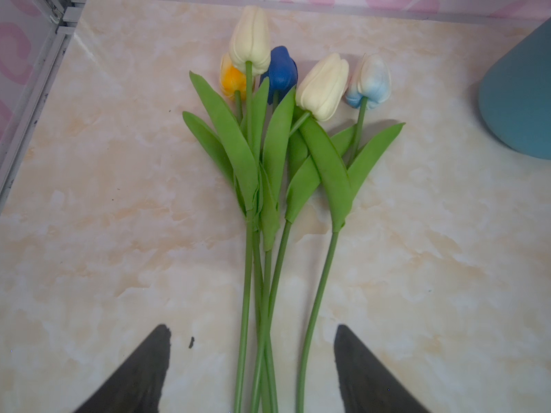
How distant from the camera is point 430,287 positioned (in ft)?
0.638

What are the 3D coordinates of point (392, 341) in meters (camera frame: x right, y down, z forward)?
(0.085, 0.093, 0.182)

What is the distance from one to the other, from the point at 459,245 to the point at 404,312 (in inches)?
2.78

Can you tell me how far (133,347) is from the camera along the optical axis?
0.532 feet

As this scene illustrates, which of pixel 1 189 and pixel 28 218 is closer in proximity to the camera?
pixel 28 218

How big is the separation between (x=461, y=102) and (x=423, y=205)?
0.110 meters

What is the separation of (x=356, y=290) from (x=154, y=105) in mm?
241

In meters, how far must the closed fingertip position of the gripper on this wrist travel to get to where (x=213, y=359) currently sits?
0.096

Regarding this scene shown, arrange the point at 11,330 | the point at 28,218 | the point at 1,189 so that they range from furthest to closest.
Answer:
the point at 1,189
the point at 28,218
the point at 11,330

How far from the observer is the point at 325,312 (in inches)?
7.16

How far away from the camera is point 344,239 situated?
0.649 feet

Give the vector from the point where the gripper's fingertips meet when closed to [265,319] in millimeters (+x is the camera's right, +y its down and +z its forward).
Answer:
(4, 23, 68)

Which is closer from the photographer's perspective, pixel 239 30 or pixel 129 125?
pixel 239 30

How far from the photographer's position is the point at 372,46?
0.252 m

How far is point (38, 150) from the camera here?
195 millimetres

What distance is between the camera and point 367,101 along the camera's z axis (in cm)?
21.4

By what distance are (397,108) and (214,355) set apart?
257 mm

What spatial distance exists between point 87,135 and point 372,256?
27.6cm

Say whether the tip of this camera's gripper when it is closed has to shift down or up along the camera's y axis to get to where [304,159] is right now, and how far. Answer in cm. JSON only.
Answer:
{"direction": "up", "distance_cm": 8.6}

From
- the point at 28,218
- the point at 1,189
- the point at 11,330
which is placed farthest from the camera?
the point at 1,189

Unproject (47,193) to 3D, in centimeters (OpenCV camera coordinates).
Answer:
(-20.5, -1.1, 18.6)

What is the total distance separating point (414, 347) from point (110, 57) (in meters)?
0.371

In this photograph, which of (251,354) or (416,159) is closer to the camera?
(251,354)

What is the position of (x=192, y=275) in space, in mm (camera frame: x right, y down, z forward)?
(-67, 52, 179)

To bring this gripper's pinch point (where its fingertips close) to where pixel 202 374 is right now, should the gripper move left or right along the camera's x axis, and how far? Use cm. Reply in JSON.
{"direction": "left", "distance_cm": 4.2}

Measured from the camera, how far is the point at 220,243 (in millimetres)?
187

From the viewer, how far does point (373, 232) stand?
0.202 metres
